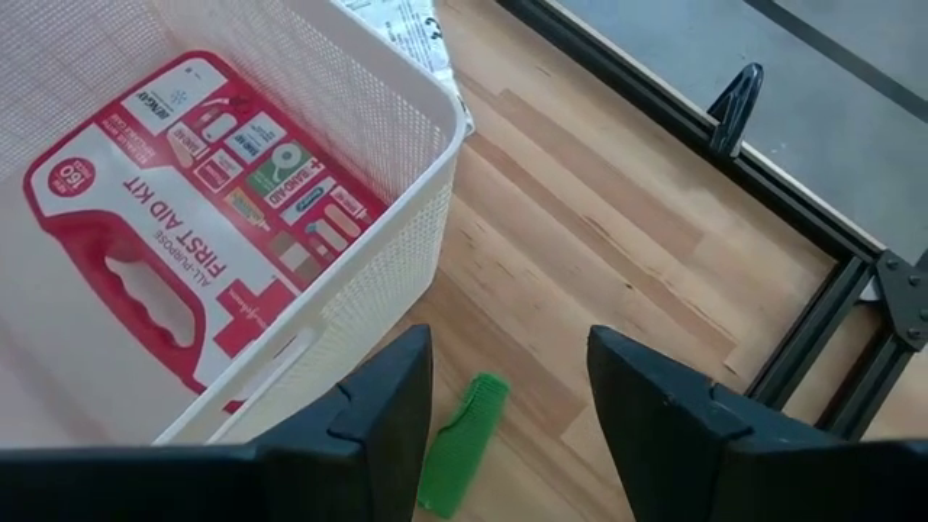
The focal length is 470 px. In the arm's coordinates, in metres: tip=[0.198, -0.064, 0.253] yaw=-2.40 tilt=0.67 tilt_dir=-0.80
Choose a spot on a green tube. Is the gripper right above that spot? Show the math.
Green tube: pixel (464, 441)
Going straight down, the gripper lands at: (496, 392)
Offset right in the image ≈ -0.023 m
Offset up in the image ≈ -0.034 m
Image right, in the arm's axes = (cos(yaw), sin(yaw)) = (cos(-2.40), sin(-2.40)) = (-0.737, -0.675)
Image up, in the arm's axes = (-sin(yaw), cos(yaw)) = (0.675, -0.737)
Move = offset right × image right + offset up × image up = -0.023 × (-0.737, -0.675) + (-0.034) × (0.675, -0.737) = (-0.006, 0.041) m
Target = tip + move = (0.198, -0.064) + (-0.006, 0.041) = (0.192, -0.023) m
Distance to move = √((-0.006)² + 0.041²) = 0.041 m
Lined up (within 0.02 m)? 0.041 ≥ 0.02, so no
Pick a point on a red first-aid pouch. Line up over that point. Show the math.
Red first-aid pouch: pixel (190, 247)
Going straight down, the gripper lands at: (496, 392)
Offset right in the image ≈ -0.189 m
Offset up in the image ≈ 0.082 m
Image right, in the arm's axes = (cos(yaw), sin(yaw)) = (cos(-2.40), sin(-2.40)) = (-0.737, -0.675)
Image up, in the arm's axes = (-sin(yaw), cos(yaw)) = (0.675, -0.737)
Move = offset right × image right + offset up × image up = -0.189 × (-0.737, -0.675) + 0.082 × (0.675, -0.737) = (0.195, 0.067) m
Target = tip + move = (0.198, -0.064) + (0.195, 0.067) = (0.393, 0.003) m
Distance to move = √(0.195² + 0.067²) = 0.206 m
Lined up to begin with (within 0.02 m)? 0.206 ≥ 0.02, so no
